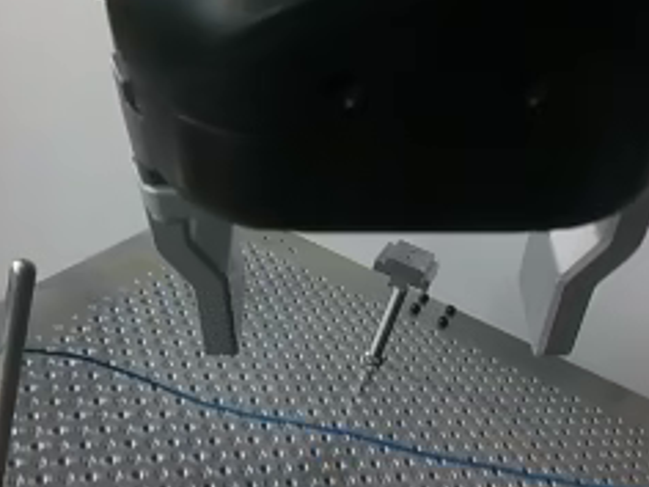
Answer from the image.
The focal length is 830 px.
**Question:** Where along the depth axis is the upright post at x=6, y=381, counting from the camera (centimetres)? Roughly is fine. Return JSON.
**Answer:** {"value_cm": 42}

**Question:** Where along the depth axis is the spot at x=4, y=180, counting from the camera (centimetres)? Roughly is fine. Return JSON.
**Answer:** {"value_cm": 162}

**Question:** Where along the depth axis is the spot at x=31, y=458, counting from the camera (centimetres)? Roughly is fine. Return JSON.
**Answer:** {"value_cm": 50}

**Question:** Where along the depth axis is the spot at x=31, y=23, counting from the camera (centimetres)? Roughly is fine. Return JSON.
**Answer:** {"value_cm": 148}

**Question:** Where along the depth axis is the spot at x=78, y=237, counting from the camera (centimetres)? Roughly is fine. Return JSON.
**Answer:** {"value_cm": 160}

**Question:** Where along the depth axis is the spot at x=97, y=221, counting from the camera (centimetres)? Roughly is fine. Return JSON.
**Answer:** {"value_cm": 156}

